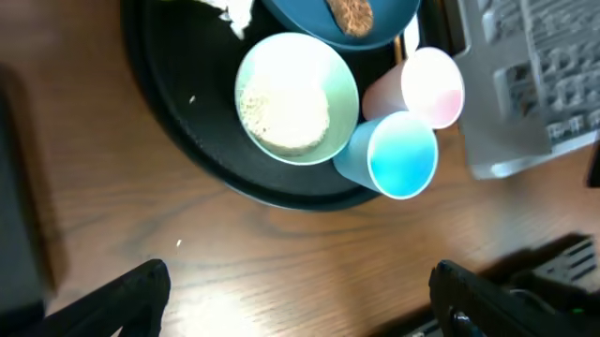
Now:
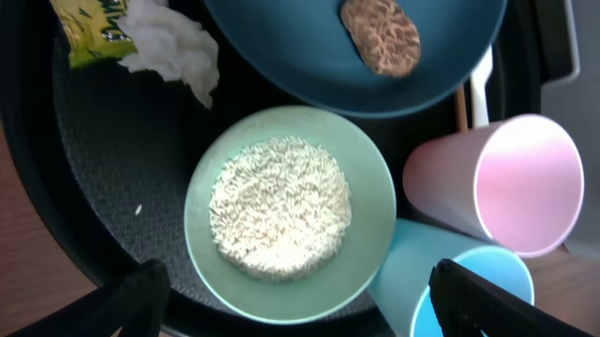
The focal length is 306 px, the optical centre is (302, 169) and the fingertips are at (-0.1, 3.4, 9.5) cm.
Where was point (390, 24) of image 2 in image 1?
[354, 2]
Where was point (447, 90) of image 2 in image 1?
[389, 38]
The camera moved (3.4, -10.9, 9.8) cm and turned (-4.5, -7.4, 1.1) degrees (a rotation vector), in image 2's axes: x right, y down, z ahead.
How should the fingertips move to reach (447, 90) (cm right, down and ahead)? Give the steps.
In image 1: (389, 38)
Lens distortion: small
Without the rotation = (389, 38) rotated by (4.5, 7.4, -1.1) degrees = (435, -1)
Shift in y = -1 - 90 = -91 px
Pixels from centre = -1 - 169 = -170 px
Depth = (focal length · move down - pixels from centre · move ahead) / shift = (306 · (-10.9) - (-170) · 9.8) / (-91) = (-3335.4 - (-1666)) / (-91) = -1669.4 / (-91) = 18.3 cm
Right of the camera = (x - centre x) · depth / focal length = (447 - 302) · 18.3 / 306 = 8.7 cm
Down from the camera = (y - centre y) · depth / focal length = (90 - 169) · 18.3 / 306 = -4.7 cm
From the fingertips = (right, down, depth) - fingertips = (8.7, -4.7, 18.3) - (-0.1, 3.4, 9.5) = (8.8, -8.1, 8.8) cm
Would the fingertips close on that exact spot? no
